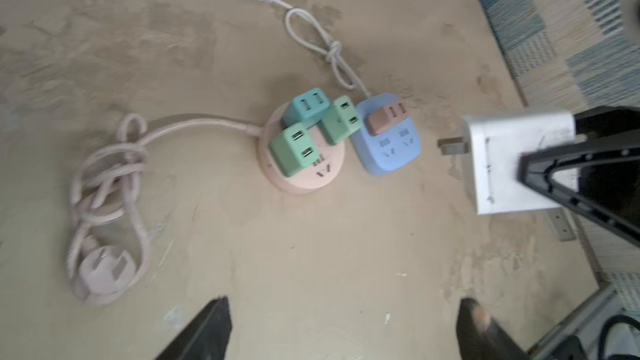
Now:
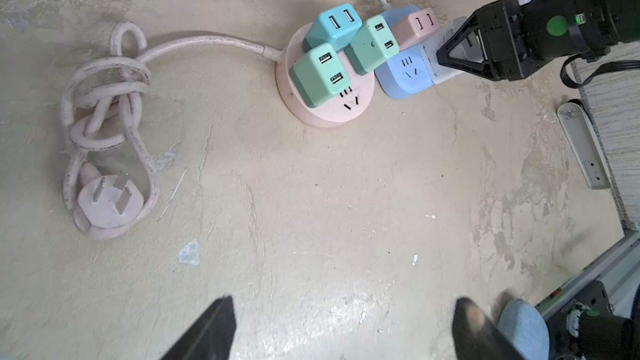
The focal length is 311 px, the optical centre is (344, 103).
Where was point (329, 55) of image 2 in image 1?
[300, 132]
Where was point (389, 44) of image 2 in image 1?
[353, 119]
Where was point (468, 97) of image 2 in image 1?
[434, 158]
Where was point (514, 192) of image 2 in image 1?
[483, 247]
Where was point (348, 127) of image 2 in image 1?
[321, 192]
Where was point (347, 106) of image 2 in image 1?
[320, 174]
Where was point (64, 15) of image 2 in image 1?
[79, 108]
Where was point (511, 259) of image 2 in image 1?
hidden
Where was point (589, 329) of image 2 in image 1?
out of view
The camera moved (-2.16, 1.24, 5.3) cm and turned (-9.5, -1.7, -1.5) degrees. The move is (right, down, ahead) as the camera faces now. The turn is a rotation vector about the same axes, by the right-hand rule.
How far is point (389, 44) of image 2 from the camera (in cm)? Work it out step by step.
In image 1: (353, 119)
Lens distortion: small
With the camera's turn undone = (353, 119) rotated by (9.5, 1.7, 1.5) degrees = (363, 68)
Disparity in x = 363 - 389 = -26 px
Pixels from centre = 363 - 344 = 19 px
Depth = (focal length * move right - pixels from centre * move ahead) / disparity = (311 * (-2.16) - 19 * 5.3) / (-26) = (-671.76 - 100.7) / (-26) = -772.46 / (-26) = 29.7 cm
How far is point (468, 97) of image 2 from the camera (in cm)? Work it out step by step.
In image 1: (434, 158)
Lens distortion: small
With the camera's turn undone = (434, 158) rotated by (9.5, 1.7, 1.5) degrees = (442, 109)
Disparity in x = 442 - 468 = -26 px
Pixels from centre = 442 - 344 = 98 px
Depth = (focal length * move right - pixels from centre * move ahead) / disparity = (311 * (-2.16) - 98 * 5.3) / (-26) = (-671.76 - 519.4) / (-26) = -1191.16 / (-26) = 45.8 cm
